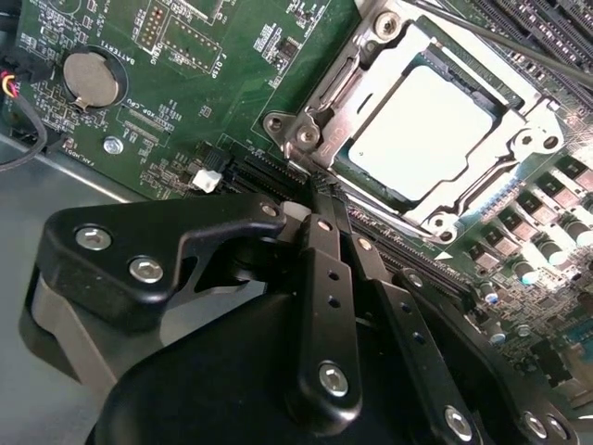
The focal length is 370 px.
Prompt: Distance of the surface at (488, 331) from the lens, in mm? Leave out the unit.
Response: 199

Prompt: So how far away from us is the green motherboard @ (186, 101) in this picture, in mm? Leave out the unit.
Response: 143

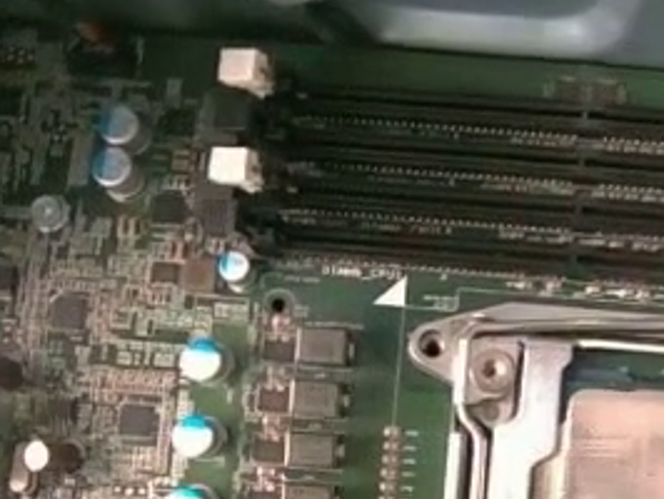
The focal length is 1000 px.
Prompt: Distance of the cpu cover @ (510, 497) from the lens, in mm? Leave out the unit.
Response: 185

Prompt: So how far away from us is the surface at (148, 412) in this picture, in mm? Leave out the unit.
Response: 204

